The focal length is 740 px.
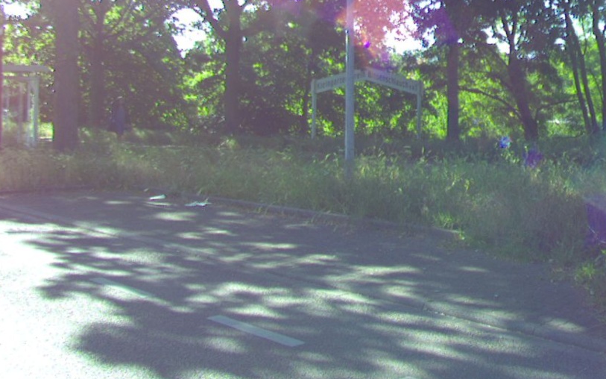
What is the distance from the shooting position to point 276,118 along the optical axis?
90.1 feet

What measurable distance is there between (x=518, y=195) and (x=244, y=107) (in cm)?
2126

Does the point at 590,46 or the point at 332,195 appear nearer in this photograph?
the point at 332,195

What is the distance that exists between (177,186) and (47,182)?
237 centimetres

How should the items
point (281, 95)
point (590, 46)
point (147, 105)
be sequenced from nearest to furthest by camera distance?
point (590, 46) < point (281, 95) < point (147, 105)

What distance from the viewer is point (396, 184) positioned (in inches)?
402

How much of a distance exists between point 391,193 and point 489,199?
2224mm

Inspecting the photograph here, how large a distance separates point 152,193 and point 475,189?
6077 mm

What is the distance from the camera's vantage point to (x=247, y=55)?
28.1 metres

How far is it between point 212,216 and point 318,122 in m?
17.3

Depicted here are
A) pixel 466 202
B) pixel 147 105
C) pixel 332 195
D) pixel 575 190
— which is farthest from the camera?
pixel 147 105

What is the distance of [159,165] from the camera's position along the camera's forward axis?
1386cm

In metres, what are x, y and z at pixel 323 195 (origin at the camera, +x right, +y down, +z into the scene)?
(0.30, 0.08, 10.25)

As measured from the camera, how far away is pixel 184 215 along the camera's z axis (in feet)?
36.0

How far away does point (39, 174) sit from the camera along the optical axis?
46.4 feet

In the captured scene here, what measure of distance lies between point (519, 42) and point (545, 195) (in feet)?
53.5

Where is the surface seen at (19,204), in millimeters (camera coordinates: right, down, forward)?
(-4357, 156, 12798)

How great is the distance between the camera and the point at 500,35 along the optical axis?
906 inches

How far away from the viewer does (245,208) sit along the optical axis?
36.3 ft

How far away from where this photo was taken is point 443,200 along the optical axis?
8524 mm

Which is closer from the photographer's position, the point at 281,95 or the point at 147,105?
the point at 281,95

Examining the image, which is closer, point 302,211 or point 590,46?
point 302,211

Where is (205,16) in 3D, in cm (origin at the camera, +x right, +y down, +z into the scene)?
(-388, -676, 3054)
